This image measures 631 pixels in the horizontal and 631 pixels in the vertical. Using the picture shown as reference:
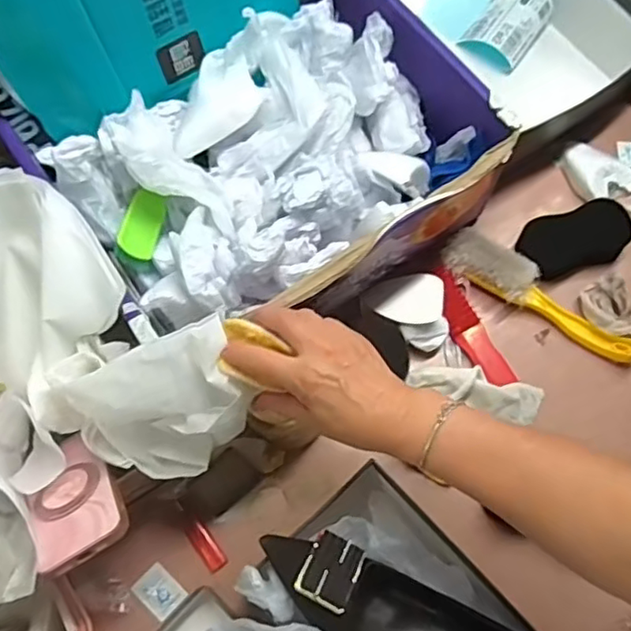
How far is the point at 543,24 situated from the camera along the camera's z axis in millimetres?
815

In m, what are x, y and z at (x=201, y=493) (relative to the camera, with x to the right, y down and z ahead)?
(-0.111, 0.177, 0.608)

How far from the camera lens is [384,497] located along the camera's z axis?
576 mm

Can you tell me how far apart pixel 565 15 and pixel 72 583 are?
33.61 inches

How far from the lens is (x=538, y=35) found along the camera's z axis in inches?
32.08

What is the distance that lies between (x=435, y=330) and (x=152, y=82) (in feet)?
1.26

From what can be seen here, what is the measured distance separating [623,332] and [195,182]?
46.5cm

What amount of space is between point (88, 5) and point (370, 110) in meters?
0.27

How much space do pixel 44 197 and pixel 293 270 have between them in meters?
0.21

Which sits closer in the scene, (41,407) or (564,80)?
(41,407)

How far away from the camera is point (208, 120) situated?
637 mm

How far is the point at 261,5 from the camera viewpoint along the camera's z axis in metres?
0.68

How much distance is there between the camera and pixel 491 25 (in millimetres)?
804

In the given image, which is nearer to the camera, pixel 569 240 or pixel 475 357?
pixel 475 357

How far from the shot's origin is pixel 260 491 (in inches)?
24.03

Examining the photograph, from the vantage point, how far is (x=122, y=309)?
53.5cm

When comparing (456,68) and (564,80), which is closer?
(456,68)

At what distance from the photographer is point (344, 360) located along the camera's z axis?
0.45 meters

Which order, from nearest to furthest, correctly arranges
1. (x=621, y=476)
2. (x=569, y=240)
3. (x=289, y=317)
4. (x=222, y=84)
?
(x=621, y=476) → (x=289, y=317) → (x=222, y=84) → (x=569, y=240)

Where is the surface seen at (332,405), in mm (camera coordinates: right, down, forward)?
(12, 65, 438)

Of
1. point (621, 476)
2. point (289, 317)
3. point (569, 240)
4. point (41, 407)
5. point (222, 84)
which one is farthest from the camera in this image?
point (569, 240)

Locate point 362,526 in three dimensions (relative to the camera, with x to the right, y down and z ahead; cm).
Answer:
(4.3, 19.3, 55.3)

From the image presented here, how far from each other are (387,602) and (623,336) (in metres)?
0.38
